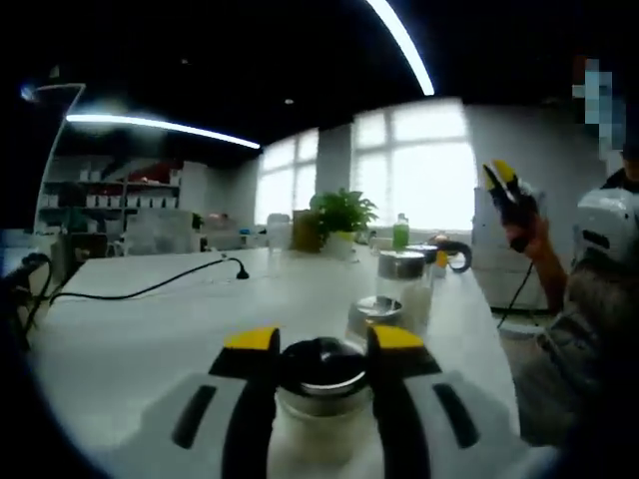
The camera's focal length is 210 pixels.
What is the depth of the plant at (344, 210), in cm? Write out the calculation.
Physical size ≈ 29.9 cm
Edge pixels: (318, 218), (371, 203)
Size in the image = √((371 - 318)² + (218 - 203)²) = 55 px
Depth = focal length · physical size / size in the image = 210 · 29.9 / 55 = 114.2 cm
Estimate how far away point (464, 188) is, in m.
2.017
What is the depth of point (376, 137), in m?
2.690
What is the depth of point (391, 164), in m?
2.585
